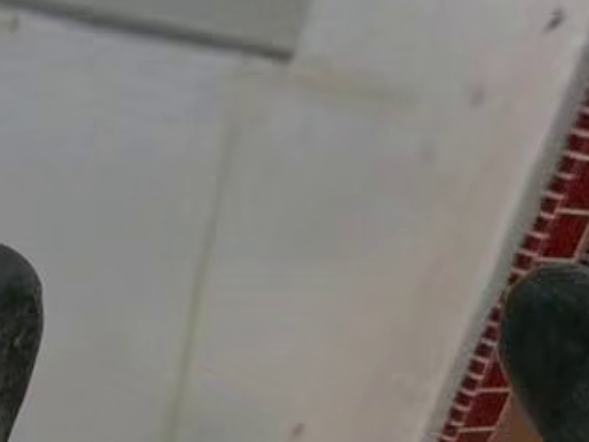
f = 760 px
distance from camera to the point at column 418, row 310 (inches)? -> ~29.9 inches.
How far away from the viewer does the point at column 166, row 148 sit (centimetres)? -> ~57.2 centimetres.
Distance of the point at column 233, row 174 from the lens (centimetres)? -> ~60.6 centimetres.
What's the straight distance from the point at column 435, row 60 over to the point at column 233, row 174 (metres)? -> ~0.190 metres.
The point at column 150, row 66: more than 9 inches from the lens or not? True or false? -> True.
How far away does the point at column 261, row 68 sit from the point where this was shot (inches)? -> ~22.6 inches.
